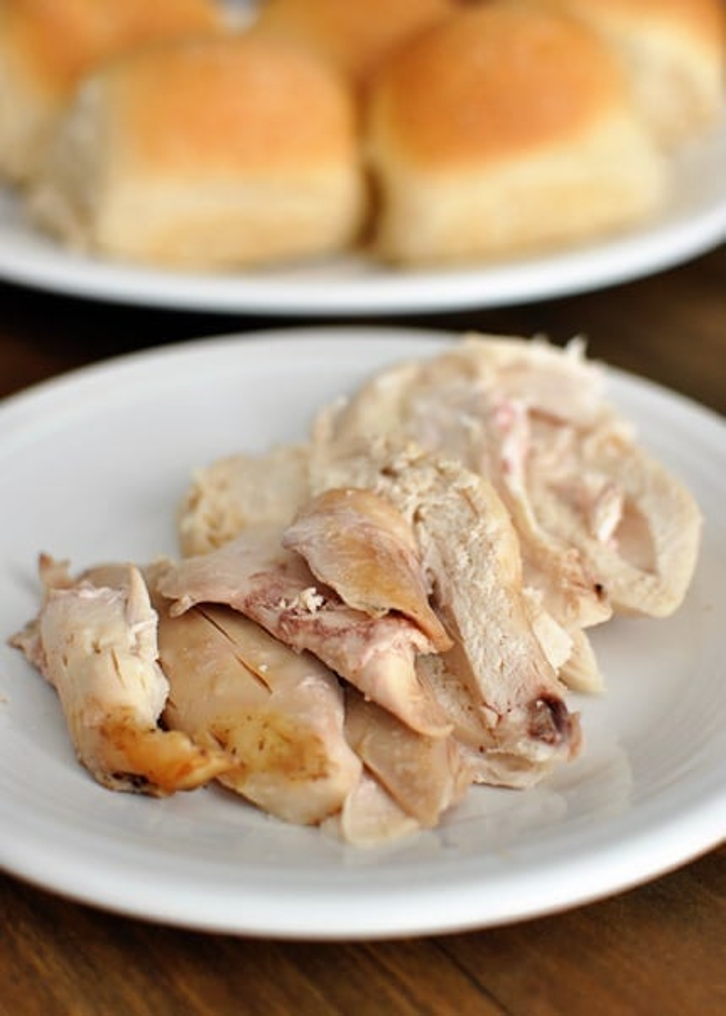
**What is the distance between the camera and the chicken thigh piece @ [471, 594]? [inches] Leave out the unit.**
24.2

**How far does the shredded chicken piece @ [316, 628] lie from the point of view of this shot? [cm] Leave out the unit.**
59.8

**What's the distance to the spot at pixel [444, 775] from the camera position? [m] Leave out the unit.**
0.578

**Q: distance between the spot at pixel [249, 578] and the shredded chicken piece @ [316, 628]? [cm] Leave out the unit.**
3.0

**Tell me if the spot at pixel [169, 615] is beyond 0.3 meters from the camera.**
Yep.

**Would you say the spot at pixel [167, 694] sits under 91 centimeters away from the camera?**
Yep.

